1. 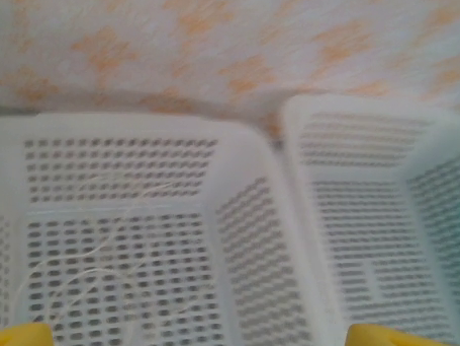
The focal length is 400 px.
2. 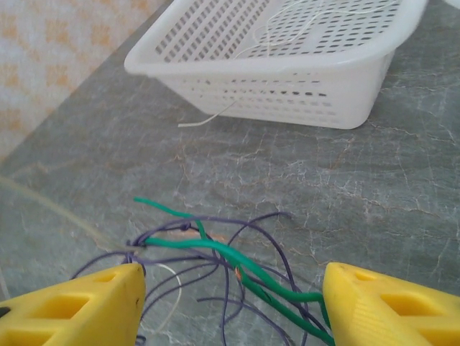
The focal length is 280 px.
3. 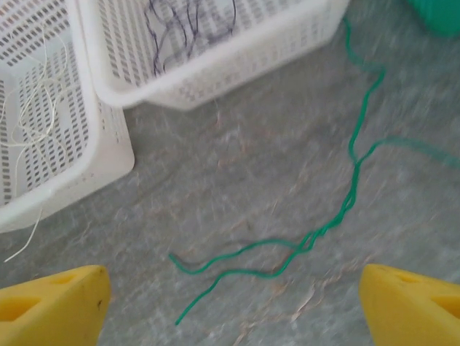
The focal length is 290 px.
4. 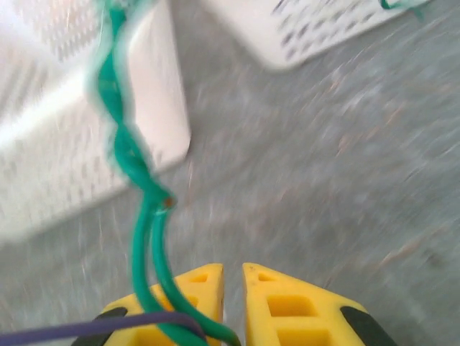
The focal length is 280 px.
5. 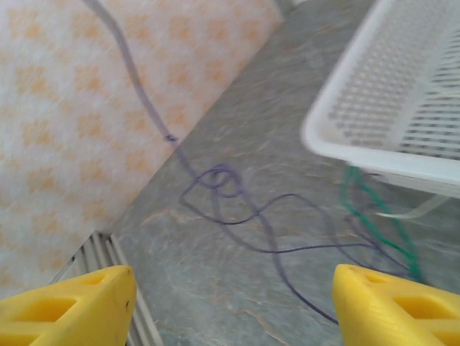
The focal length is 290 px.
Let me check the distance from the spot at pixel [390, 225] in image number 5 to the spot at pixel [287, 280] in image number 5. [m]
about 0.119 m

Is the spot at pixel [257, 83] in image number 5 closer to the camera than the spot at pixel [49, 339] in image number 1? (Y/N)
N

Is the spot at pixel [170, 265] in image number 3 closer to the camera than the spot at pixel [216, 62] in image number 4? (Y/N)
N

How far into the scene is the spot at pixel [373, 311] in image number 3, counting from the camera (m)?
about 0.086 m

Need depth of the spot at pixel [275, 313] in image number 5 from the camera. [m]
about 0.297 m

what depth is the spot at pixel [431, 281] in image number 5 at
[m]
about 0.234 m

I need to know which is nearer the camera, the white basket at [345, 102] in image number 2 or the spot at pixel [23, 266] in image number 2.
the white basket at [345, 102] in image number 2

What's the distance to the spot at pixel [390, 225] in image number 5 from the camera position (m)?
about 0.277 m

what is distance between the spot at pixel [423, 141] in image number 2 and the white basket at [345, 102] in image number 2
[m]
about 0.073 m

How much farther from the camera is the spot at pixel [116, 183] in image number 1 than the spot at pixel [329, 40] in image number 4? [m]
0.173 m

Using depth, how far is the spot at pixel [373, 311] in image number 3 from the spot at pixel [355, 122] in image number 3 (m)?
about 0.222 m

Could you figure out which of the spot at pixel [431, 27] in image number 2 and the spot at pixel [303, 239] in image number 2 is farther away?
the spot at pixel [431, 27] in image number 2

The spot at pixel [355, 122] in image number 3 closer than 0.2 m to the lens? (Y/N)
N

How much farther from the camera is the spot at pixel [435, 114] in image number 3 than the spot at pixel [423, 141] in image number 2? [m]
0.033 m

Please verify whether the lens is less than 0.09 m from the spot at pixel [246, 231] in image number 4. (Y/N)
N

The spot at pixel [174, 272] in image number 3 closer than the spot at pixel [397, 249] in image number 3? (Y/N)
N

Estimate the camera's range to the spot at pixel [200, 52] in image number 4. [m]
about 0.285 m

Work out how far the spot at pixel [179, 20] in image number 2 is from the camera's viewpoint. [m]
about 0.327 m

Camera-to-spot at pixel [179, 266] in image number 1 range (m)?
about 0.384 m

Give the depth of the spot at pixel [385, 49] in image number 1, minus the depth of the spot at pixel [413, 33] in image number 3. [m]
0.134 m

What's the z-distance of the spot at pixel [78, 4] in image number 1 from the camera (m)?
about 0.321 m

